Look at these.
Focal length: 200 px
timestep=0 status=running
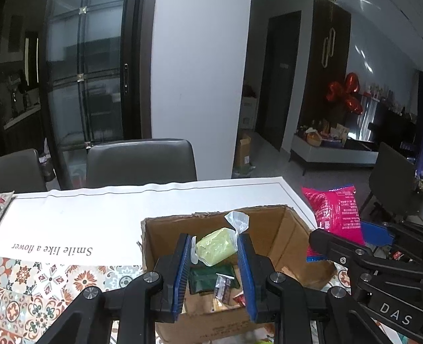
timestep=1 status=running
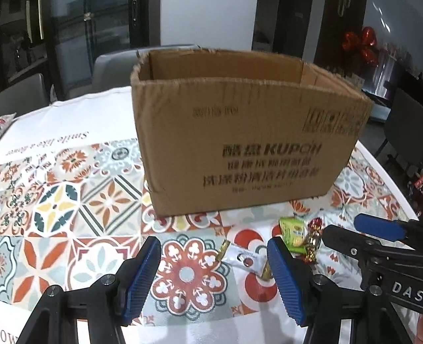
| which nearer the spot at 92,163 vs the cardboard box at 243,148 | the cardboard box at 243,148 |
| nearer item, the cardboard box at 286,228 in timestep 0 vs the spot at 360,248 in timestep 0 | the spot at 360,248 in timestep 0 |
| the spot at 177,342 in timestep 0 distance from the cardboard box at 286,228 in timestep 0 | 0.254 m |
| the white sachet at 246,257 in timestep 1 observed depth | 0.182 m |
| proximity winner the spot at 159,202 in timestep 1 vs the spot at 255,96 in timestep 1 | the spot at 255,96 in timestep 1 |
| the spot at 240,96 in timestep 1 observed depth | 0.136 m |
